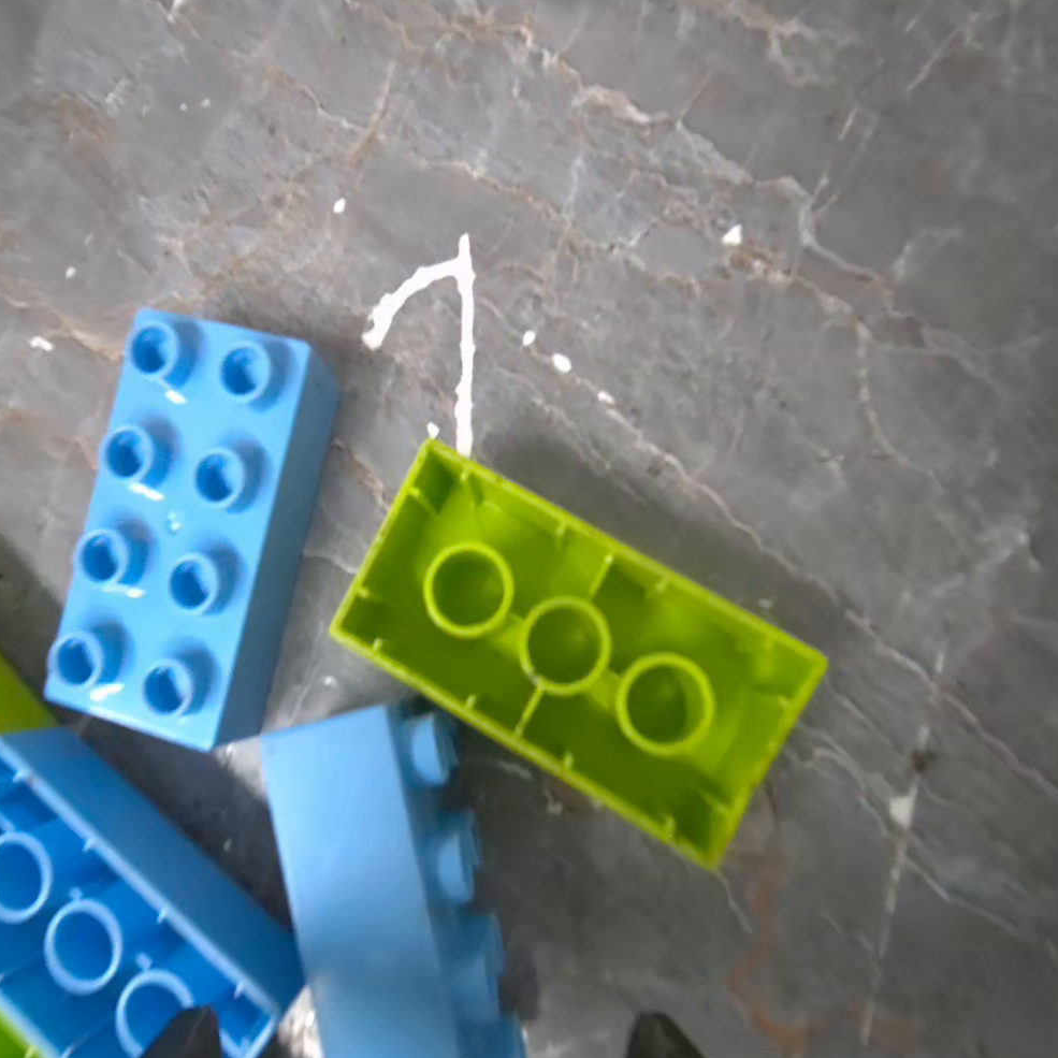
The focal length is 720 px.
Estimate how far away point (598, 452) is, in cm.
12.6
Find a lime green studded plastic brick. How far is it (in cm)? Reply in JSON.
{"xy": [579, 652], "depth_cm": 10.8}
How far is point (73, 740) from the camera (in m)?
0.133
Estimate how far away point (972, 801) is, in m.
0.114
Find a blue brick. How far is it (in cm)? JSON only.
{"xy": [421, 1042], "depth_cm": 9.8}
